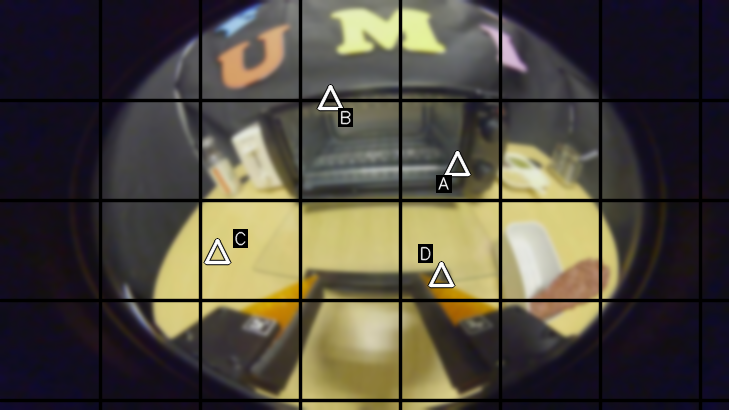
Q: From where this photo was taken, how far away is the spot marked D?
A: 0.17 meters
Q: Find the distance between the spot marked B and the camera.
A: 0.18 meters
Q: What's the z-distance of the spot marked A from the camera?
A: 0.25 meters
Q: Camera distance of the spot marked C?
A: 0.24 meters
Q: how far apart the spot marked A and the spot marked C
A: 0.45 meters
